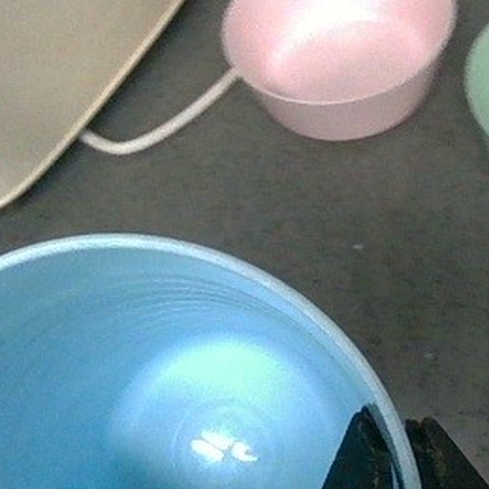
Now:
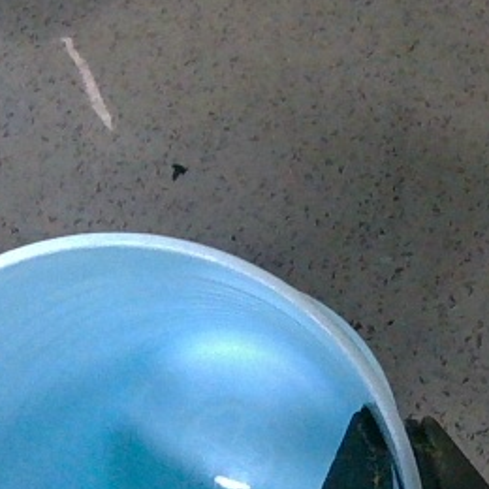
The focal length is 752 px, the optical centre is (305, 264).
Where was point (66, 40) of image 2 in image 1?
hidden
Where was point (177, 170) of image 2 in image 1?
hidden
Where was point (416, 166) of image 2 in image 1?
hidden
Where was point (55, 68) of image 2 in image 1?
hidden
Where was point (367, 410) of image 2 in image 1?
on the gripper
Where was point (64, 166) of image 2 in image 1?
hidden
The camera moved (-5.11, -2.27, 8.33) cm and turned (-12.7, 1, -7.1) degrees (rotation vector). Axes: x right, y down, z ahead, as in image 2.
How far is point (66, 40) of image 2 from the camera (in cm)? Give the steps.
Match in image 1: hidden, so can't triangulate
Depth by eye ≈ 29.5 cm
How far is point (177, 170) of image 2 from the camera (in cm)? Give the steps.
Match in image 1: hidden, so can't triangulate
Depth by eye ≈ 27.4 cm
